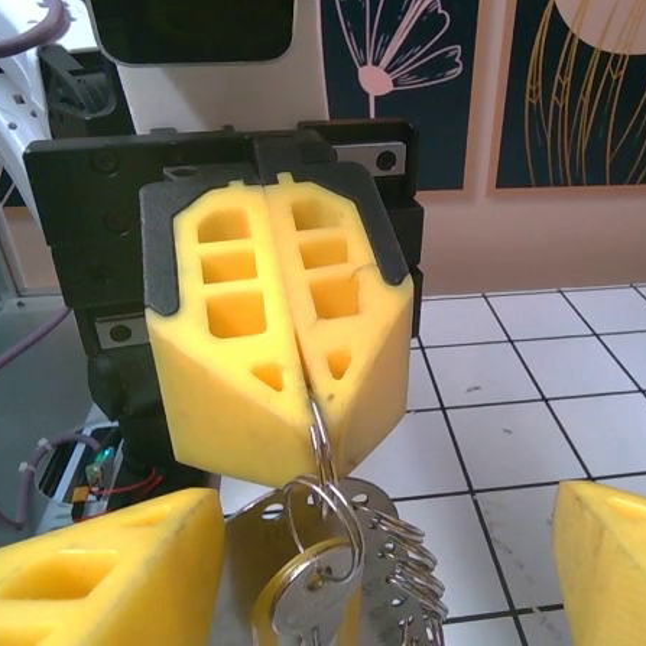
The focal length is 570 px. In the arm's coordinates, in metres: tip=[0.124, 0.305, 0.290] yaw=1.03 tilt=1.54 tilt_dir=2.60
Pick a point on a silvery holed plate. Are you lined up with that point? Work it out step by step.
Silvery holed plate: pixel (237, 531)
Where the gripper would land if lowered straight down: (381, 615)
Offset right in the picture ~ -0.025 m
Offset up in the picture ~ 0.000 m
Picture right, in the arm's axes = (cos(yaw), sin(yaw)) = (cos(1.03), sin(1.03)) = (0.515, 0.857)
Picture up, in the arm's axes = (-sin(yaw), cos(yaw)) = (-0.857, 0.515)
Move = offset right * picture right + offset up * picture up = -0.025 * (0.515, 0.857) + 0.000 * (-0.857, 0.515) = (-0.013, -0.021) m
Goal = tip + move = (0.124, 0.305) + (-0.013, -0.021) = (0.111, 0.284) m
Distance to move = sqrt((-0.013)**2 + (-0.021)**2) = 0.025 m
Lined up (within 0.02 m)? 0.025 >= 0.02, so no
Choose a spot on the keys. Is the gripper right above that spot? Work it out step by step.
Keys: pixel (309, 610)
Where the gripper would land if lowered straight down: (381, 615)
Offset right in the picture ~ -0.012 m
Offset up in the picture ~ -0.007 m
Picture right, in the arm's axes = (cos(yaw), sin(yaw)) = (cos(1.03), sin(1.03)) = (0.515, 0.857)
Picture up, in the arm's axes = (-sin(yaw), cos(yaw)) = (-0.857, 0.515)
Move = offset right * picture right + offset up * picture up = -0.012 * (0.515, 0.857) + (-0.007) * (-0.857, 0.515) = (0.000, -0.014) m
Goal = tip + move = (0.124, 0.305) + (0.000, -0.014) = (0.124, 0.291) m
Distance to move = sqrt(0.000**2 + (-0.014)**2) = 0.014 m
Lined up (within 0.02 m)? 0.014 < 0.02, so yes
